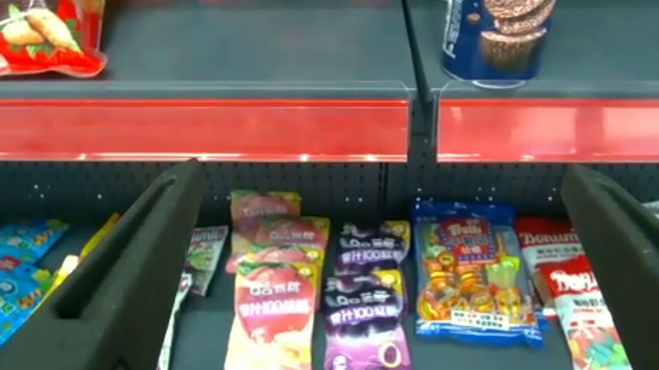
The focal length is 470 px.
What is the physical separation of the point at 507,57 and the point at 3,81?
0.330 metres

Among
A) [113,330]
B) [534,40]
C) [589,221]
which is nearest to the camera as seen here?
[113,330]

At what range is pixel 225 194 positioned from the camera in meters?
0.763

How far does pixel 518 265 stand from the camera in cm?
63.9

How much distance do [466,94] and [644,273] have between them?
8.63 inches

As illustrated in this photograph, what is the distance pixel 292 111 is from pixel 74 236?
613mm

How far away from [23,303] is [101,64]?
0.490 metres

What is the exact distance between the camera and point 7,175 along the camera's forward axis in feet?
2.540

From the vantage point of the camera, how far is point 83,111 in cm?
31.4

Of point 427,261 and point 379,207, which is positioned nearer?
point 427,261

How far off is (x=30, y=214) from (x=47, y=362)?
0.867 m

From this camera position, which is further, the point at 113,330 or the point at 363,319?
the point at 363,319

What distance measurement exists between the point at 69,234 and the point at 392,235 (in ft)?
1.689

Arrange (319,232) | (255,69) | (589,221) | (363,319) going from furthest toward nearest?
1. (319,232)
2. (363,319)
3. (255,69)
4. (589,221)

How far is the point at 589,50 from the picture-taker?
1.104 ft

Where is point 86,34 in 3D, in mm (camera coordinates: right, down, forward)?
(-167, -103, 332)

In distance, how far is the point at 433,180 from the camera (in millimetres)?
734

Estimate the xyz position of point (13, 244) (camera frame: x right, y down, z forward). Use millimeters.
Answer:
(-477, 90, 725)

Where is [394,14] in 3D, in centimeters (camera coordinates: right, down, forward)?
(5.4, -14.0, 39.1)

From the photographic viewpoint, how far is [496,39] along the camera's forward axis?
28.1 cm

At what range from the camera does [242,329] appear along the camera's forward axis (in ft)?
1.963

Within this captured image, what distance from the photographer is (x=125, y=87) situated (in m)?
0.312

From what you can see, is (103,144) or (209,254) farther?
(209,254)
